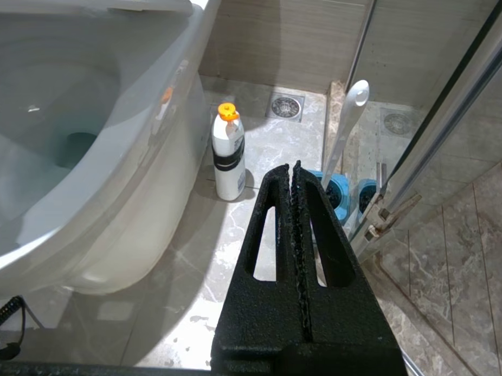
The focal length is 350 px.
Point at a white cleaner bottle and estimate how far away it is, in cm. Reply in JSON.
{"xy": [228, 154], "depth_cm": 63.5}
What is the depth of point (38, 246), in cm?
31.7
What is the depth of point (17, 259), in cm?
31.0
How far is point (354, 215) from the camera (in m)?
0.540
